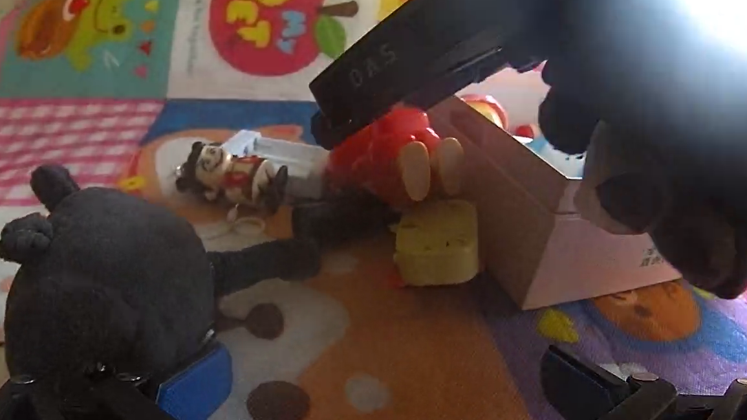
Measuring each object's horizontal distance from the right edge of the image, which is closer, the yellow block at column 436, row 243 or the black plush? Return JSON. Answer: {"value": "the yellow block"}
To hide the black plush, which half of the photo should you cover, the left or right? Return JSON. Answer: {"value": "left"}
If the two objects were actually the same size, which would look smaller in the image, the black plush or the yellow block at column 436, row 243? Return JSON. Answer: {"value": "the yellow block"}
